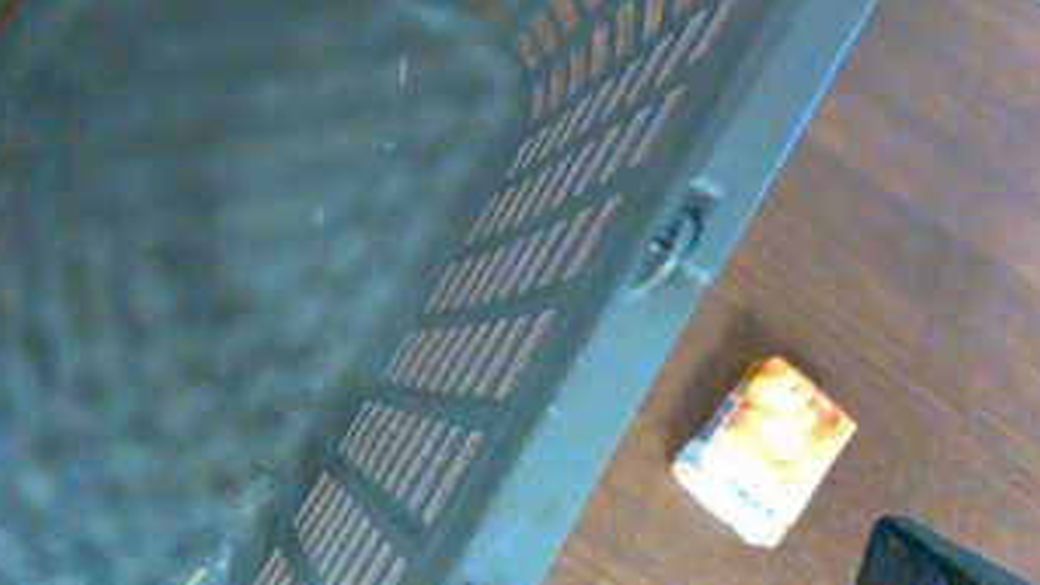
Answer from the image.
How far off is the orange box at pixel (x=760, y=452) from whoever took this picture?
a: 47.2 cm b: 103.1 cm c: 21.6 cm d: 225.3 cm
a

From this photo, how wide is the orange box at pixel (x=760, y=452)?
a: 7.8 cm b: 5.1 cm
a

